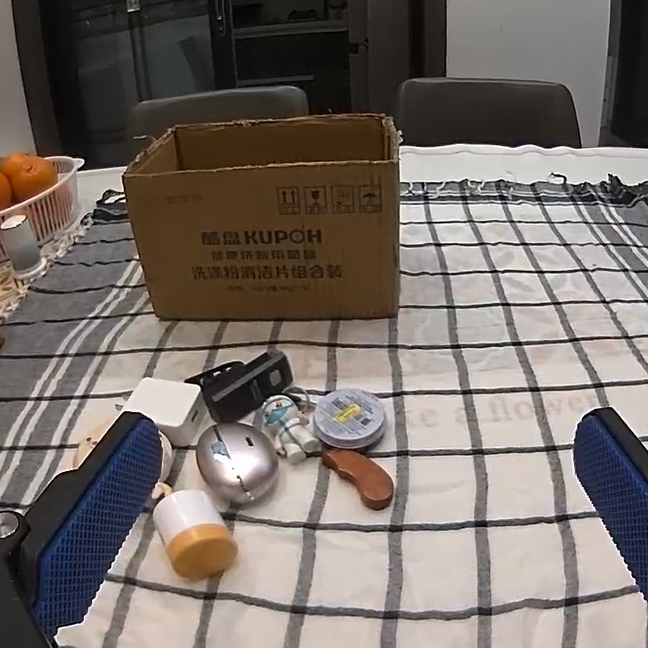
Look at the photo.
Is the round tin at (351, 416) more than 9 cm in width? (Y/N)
N
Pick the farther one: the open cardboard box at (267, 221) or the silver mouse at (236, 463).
open cardboard box
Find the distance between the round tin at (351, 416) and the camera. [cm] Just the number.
33.7
